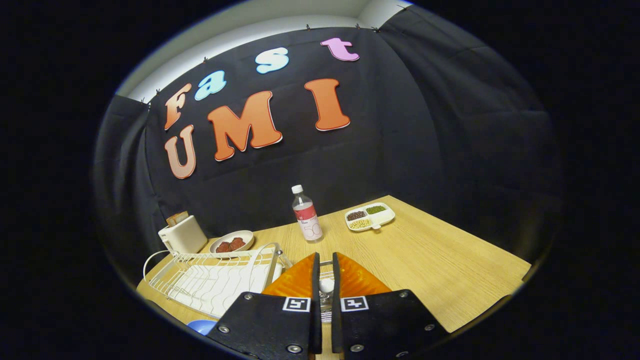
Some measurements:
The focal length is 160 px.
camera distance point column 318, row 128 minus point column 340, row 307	23.6 inches
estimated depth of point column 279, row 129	25.5 inches
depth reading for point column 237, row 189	27.1 inches
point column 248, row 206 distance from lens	28.0 inches
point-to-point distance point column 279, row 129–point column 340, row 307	28.0 inches
